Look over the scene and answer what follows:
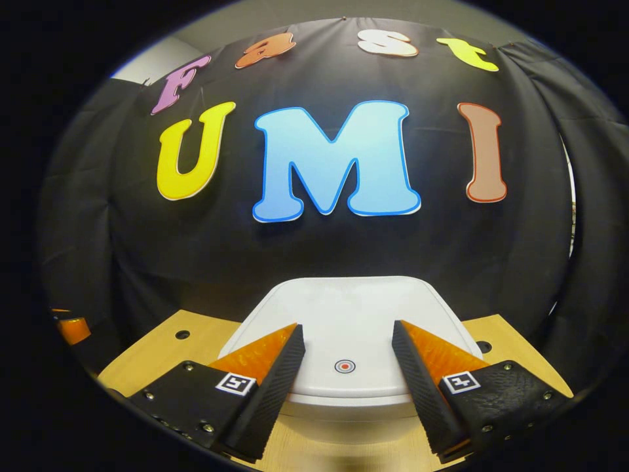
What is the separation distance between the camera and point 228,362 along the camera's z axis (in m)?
0.09

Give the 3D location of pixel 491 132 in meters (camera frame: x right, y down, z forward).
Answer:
(0.413, -0.301, 0.308)

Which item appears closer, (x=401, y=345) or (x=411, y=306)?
(x=401, y=345)

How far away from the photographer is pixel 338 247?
429mm

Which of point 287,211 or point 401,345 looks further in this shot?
point 287,211

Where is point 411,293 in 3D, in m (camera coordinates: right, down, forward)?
(0.107, 0.073, 0.208)

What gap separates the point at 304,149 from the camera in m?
0.40

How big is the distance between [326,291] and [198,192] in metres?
0.46

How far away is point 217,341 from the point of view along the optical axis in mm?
492

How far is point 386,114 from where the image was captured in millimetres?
356

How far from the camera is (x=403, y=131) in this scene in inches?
14.14

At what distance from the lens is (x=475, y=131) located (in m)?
0.32

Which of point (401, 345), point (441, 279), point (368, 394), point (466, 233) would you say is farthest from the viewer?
point (441, 279)

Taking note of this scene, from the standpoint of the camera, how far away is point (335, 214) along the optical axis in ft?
1.34

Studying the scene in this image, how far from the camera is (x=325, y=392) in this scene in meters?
0.10

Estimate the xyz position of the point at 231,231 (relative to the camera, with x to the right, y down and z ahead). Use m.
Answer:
(-0.204, -0.013, 0.485)

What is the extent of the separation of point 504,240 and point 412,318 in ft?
1.48

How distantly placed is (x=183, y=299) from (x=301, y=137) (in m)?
0.68

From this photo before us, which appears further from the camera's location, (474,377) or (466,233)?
(466,233)

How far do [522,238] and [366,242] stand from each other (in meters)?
0.45

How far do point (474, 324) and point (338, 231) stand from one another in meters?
0.49

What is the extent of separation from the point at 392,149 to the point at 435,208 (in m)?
0.17

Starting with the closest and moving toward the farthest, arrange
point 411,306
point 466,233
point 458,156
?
point 411,306 < point 458,156 < point 466,233
